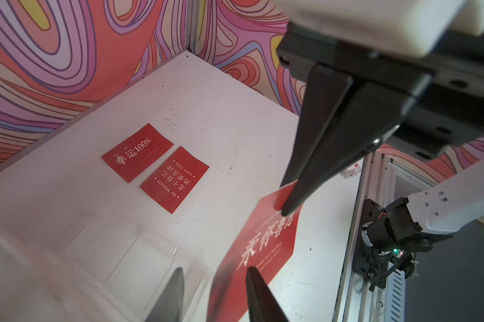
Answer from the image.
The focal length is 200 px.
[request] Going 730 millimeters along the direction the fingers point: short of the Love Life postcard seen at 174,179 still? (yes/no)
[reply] No.
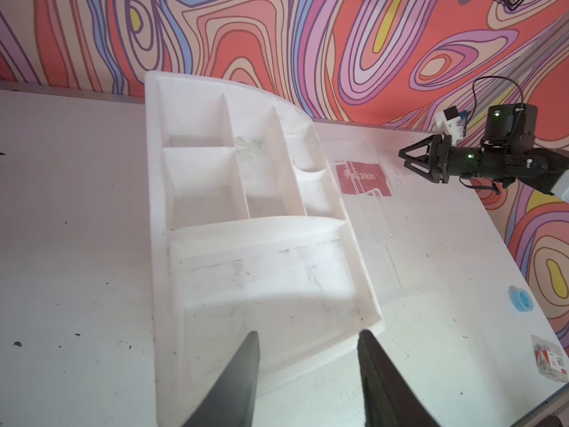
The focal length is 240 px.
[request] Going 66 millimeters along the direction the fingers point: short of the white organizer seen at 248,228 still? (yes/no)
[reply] Yes.
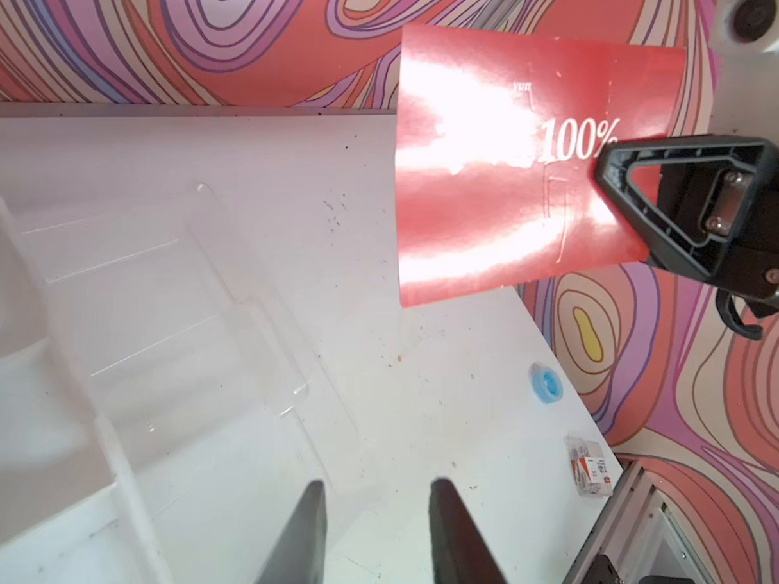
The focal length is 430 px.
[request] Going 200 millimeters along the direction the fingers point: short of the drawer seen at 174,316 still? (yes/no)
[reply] Yes.
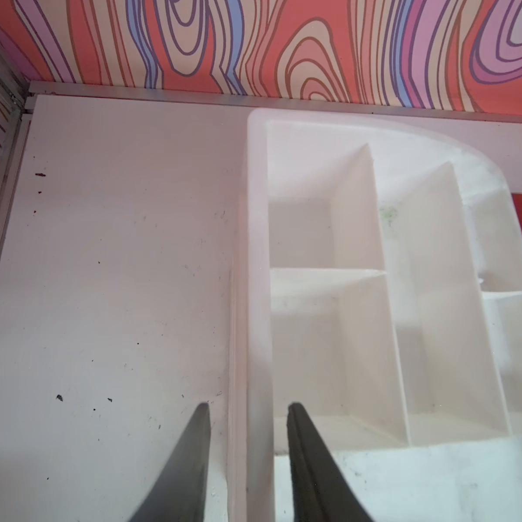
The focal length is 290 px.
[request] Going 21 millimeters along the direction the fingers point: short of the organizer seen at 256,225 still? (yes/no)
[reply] Yes.
